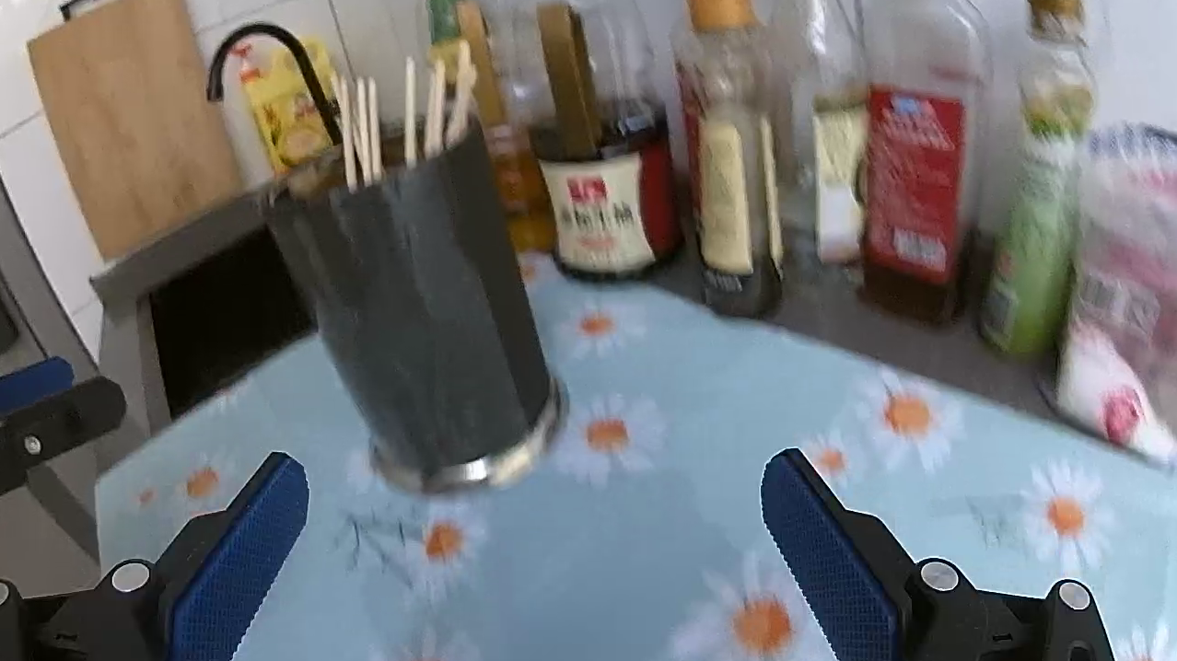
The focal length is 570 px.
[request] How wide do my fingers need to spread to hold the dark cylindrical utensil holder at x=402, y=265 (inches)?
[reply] Roughly 3.8 in.
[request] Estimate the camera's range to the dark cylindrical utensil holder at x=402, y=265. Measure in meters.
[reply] Roughly 0.221 m.
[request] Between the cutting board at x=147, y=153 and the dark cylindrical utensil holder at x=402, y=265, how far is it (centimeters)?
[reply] I'd say 71.3 cm.
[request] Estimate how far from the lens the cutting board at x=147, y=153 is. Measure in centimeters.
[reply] 68.0 cm from the camera.
